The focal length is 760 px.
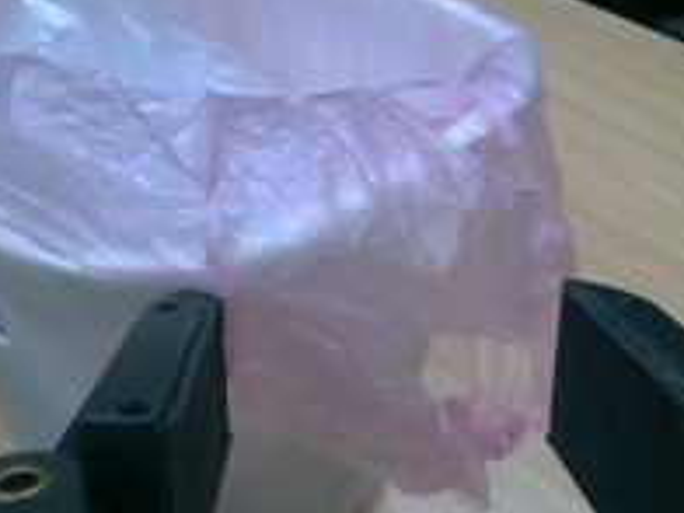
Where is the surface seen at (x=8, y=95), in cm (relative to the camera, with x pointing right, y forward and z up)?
(-5.4, 12.3, 2.6)

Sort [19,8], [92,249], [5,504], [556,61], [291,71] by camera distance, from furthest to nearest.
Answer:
[556,61]
[291,71]
[19,8]
[92,249]
[5,504]

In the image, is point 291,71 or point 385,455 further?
point 291,71

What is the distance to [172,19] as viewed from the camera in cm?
21.0

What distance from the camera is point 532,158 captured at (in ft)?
0.461

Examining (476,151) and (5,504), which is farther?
(476,151)

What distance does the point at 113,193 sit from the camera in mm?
112

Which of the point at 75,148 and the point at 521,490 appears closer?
the point at 75,148

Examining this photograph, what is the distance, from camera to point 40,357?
154 millimetres

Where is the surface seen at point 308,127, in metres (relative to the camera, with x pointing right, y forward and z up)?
(-0.005, 0.119, 0.020)

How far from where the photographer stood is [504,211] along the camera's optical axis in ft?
0.413

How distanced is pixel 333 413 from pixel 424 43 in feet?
0.346

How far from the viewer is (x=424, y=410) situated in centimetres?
13.6

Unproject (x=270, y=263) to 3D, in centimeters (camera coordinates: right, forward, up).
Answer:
(-1.0, 10.1, -0.1)

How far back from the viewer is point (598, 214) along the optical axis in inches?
15.42

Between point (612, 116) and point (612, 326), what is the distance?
0.412 m

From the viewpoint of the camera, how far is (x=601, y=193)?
40.6 centimetres

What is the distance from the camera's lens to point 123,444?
6.7cm

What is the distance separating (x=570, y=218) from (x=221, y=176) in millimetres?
307

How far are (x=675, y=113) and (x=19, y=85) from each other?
441 mm

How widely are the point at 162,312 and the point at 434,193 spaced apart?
0.045 m

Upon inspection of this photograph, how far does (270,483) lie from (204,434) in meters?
0.108

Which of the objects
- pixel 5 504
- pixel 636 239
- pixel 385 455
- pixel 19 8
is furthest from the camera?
pixel 636 239
